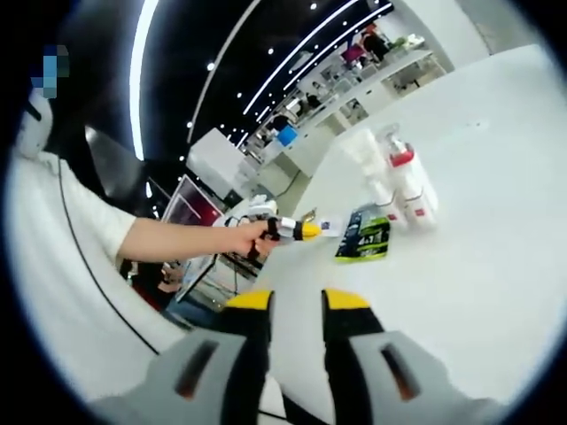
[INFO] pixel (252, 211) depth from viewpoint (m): 0.443
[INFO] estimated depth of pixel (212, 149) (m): 4.288
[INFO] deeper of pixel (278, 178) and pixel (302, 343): pixel (278, 178)
